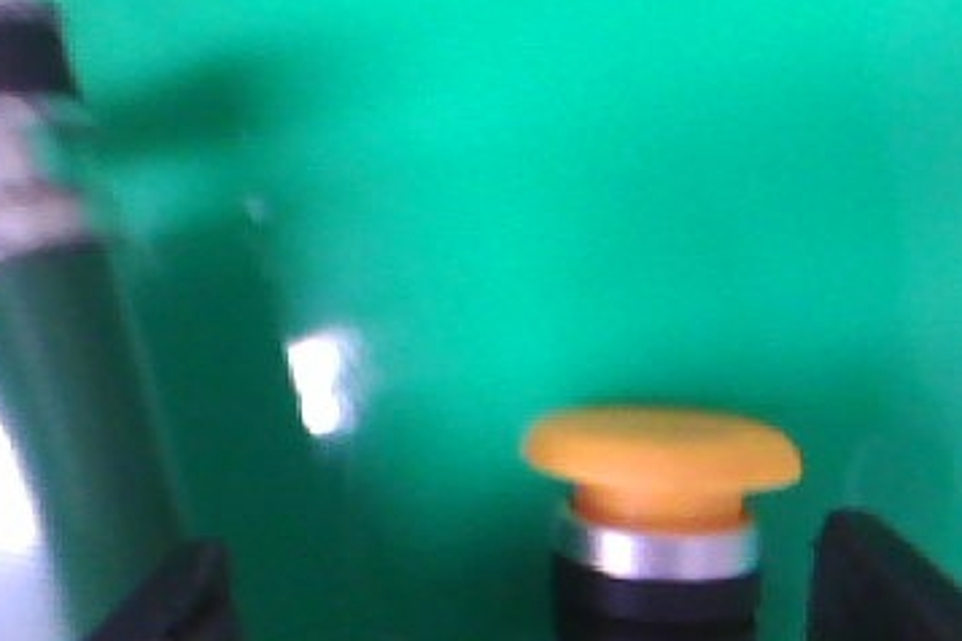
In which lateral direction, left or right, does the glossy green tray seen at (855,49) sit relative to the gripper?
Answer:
right
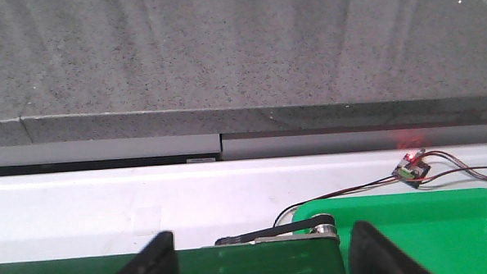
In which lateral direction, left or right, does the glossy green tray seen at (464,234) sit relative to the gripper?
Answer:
right
